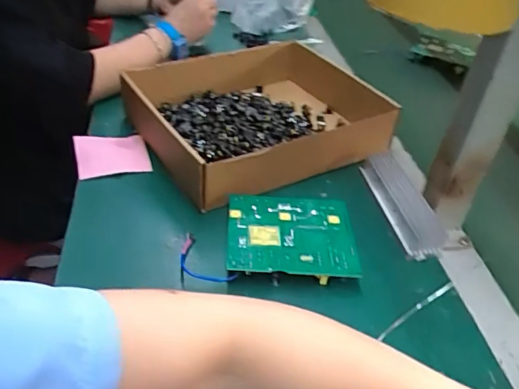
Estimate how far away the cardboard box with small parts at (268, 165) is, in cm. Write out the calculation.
Opposite edges: (169, 174), (395, 102)
Physical size ≈ 31.8 cm
Apparent size = √((395 - 169)² + (174 - 102)²) = 237 px
Focal length ≈ 490 px
Depth = focal length · physical size / apparent size = 490 · 31.8 / 237 = 65.7 cm
